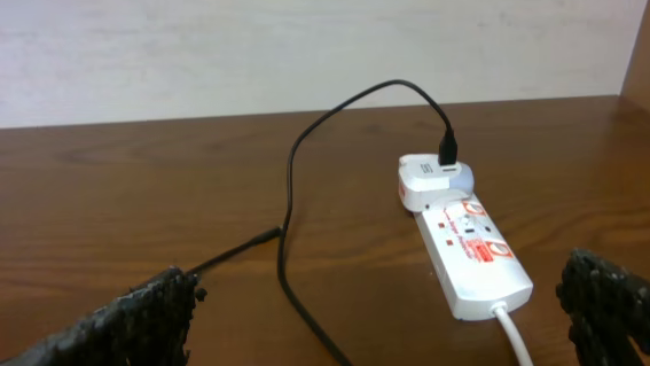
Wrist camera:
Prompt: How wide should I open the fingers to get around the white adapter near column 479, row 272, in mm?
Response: Roughly 64 mm

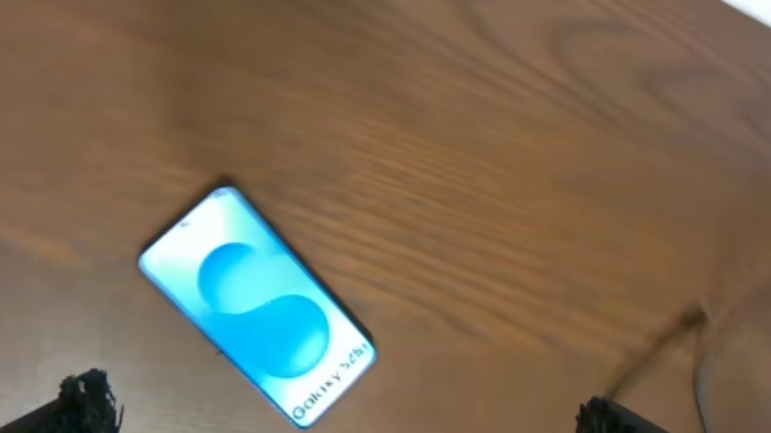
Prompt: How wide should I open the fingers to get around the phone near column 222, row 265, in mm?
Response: Roughly 75 mm

